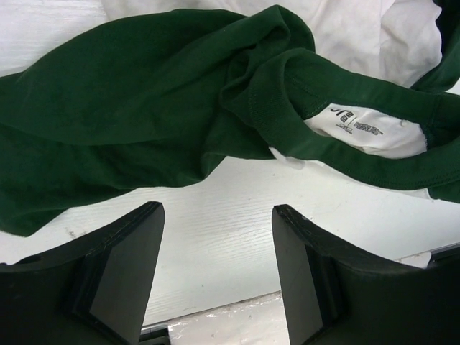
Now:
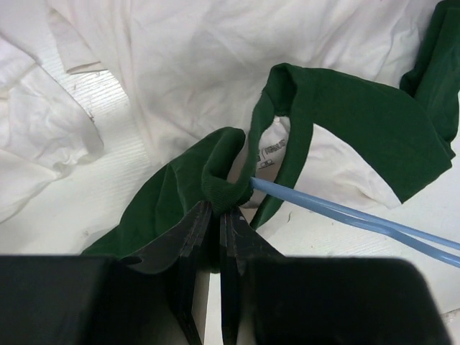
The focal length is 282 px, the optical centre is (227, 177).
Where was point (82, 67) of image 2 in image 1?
out of view
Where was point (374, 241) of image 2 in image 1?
[338, 184]
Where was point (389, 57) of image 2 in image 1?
out of view
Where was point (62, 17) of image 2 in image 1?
out of view
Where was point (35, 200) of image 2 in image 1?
out of view
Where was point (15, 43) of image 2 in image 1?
out of view
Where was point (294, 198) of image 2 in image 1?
moved
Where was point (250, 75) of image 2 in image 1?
out of view
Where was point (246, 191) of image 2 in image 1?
moved
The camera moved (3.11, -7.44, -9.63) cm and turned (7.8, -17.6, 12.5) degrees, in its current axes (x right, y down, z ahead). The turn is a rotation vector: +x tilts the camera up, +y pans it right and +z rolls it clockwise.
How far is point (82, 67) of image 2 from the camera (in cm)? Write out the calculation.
Same point in image 1: out of view, so can't triangulate
Estimated depth ≈ 29.7 cm
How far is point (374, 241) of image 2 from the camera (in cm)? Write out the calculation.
Same point in image 1: (338, 184)
Lens distortion: small
With the camera's turn undone = (338, 184) rotated by (-7.8, 17.6, -12.5) degrees = (460, 188)
Shift in x = 460 - 374 = 86 px
Pixels from centre = 460 - 227 = 233 px
Depth = (focal length * move right - pixels from centre * move ahead) / shift = (282 * 3.11 - 233 * (-9.63)) / 86 = (877.02 - (-2243.79)) / 86 = 3120.81 / 86 = 36.3 cm
